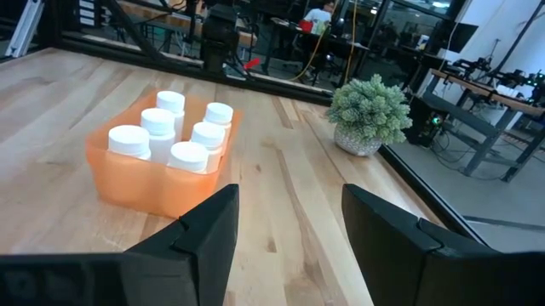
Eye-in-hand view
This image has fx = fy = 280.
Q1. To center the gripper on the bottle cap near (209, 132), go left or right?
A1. left

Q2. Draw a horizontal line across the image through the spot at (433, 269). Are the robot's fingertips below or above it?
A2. above

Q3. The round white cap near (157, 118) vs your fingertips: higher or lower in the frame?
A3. higher

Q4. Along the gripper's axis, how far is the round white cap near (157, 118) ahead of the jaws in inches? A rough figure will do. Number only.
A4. 8

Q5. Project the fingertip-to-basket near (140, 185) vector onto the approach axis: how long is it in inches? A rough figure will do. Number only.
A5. 5

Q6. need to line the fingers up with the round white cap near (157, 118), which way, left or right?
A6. left

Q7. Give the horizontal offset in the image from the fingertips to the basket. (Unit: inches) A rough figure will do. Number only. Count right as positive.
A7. -5

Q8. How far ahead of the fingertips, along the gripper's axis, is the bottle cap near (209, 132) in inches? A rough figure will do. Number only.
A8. 8

